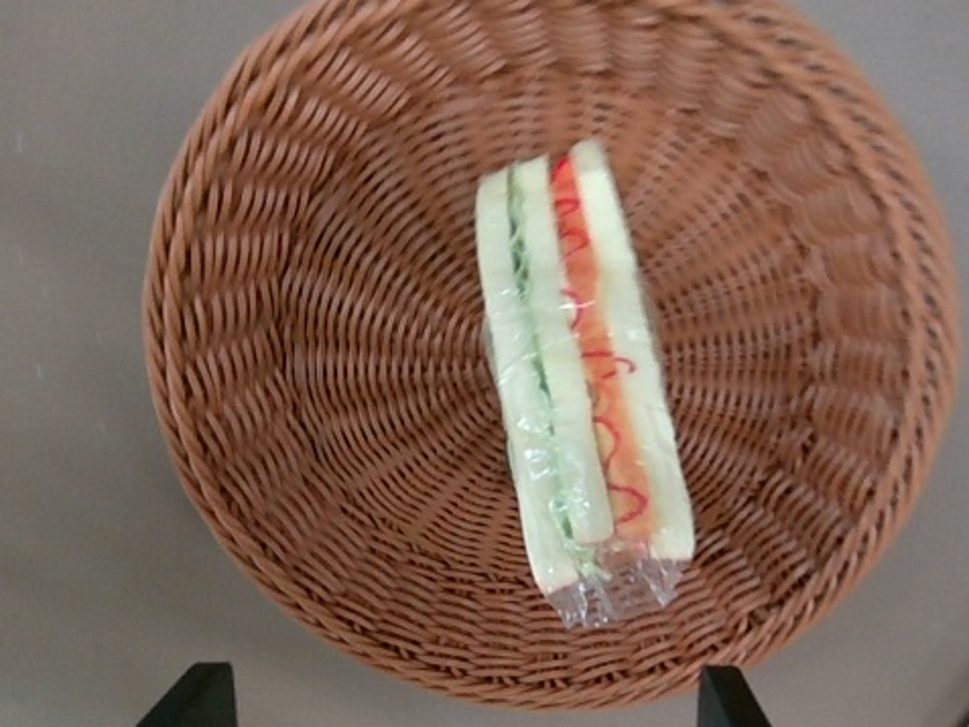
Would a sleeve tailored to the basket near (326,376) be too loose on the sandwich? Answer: yes
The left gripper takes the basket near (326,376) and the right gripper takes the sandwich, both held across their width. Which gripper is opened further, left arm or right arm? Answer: left arm
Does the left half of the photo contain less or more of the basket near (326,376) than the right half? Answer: more
